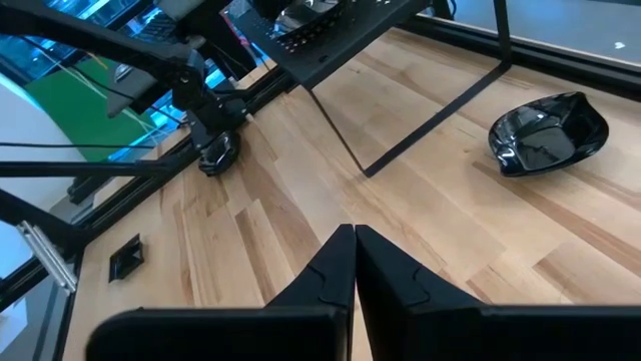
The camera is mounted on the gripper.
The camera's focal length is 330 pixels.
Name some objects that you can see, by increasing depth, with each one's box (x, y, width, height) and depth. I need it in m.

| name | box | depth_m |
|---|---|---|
| black glossy bowl | [489, 92, 120, 84] | 0.299 |
| black metal rack | [229, 0, 283, 177] | 0.313 |
| small black plastic tray | [109, 235, 35, 47] | 0.515 |

